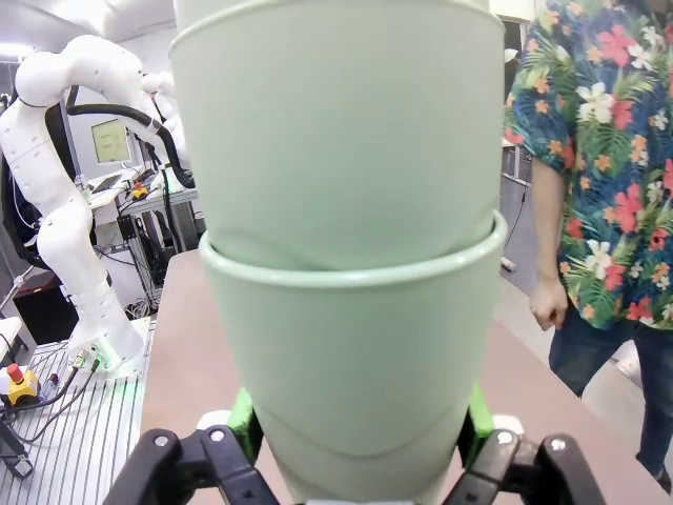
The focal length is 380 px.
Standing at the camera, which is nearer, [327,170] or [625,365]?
[327,170]

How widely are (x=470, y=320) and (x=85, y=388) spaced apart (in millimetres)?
945

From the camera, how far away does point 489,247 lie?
0.074 m

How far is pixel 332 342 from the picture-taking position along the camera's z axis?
0.240ft

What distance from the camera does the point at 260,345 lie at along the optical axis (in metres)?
0.081

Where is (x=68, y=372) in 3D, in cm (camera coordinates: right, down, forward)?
(-67.9, 28.0, 76.4)

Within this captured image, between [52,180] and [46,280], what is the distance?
1.738m

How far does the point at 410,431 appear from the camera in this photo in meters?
0.088

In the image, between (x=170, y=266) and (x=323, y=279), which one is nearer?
(x=323, y=279)

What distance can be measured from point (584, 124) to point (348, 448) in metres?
0.650

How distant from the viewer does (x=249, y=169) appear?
0.065 meters

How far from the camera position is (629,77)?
15.69 inches

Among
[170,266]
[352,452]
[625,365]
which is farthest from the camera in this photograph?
[625,365]

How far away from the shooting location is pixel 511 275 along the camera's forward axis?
2342 millimetres

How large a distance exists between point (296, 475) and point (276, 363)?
0.168 feet

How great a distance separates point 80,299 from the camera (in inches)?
27.99

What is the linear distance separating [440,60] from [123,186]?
2.695 metres

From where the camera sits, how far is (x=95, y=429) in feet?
2.051

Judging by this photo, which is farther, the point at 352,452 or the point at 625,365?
the point at 625,365

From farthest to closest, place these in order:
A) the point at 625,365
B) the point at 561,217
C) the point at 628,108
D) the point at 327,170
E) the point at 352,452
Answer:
the point at 625,365
the point at 561,217
the point at 628,108
the point at 352,452
the point at 327,170

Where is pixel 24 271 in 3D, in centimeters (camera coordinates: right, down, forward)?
(-344.5, 10.6, 317.4)

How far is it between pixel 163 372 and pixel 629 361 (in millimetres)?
2043

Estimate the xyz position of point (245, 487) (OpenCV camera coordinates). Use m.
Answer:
(-0.022, 0.054, 0.078)
